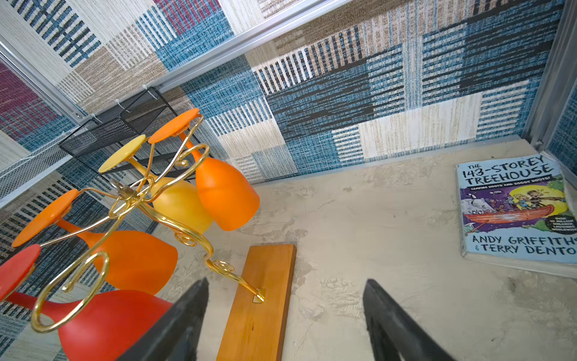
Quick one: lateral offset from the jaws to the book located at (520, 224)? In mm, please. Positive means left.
-361
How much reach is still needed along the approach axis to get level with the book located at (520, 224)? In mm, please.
191
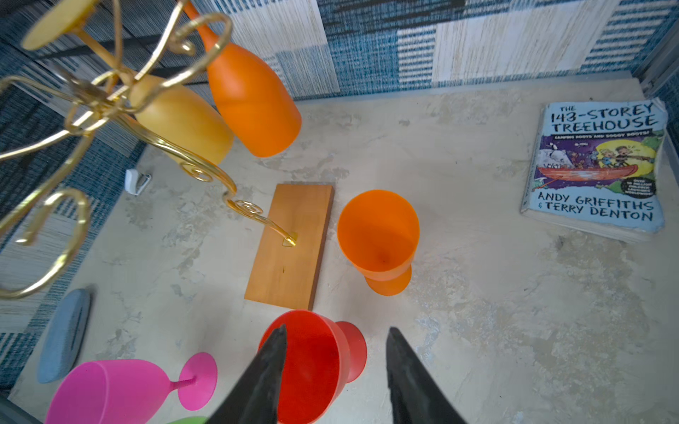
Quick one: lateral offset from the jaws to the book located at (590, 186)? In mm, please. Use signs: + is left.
-350
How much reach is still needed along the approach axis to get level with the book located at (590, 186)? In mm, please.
248
